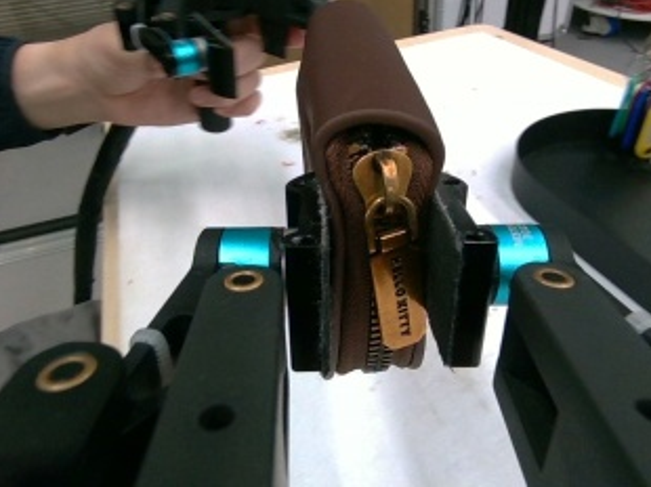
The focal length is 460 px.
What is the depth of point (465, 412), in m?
0.21
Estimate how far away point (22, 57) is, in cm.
32.7
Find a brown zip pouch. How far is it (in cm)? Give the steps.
Location: (370, 137)
Endpoints: (323, 190), (437, 176)
Size in pixels = √((437 − 323)² + (190 − 176)²) = 115 px
Actual size ≈ 2.5 cm
Distance from the camera = focal length × actual size / size in pixels = 460 × 2.5 / 115 = 10.0 cm
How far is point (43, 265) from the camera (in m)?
1.33
